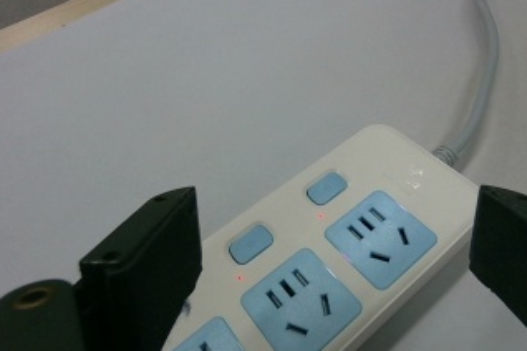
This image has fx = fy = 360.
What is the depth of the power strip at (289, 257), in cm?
14.7
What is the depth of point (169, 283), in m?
0.079
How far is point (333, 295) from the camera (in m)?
0.138
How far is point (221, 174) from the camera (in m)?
0.211
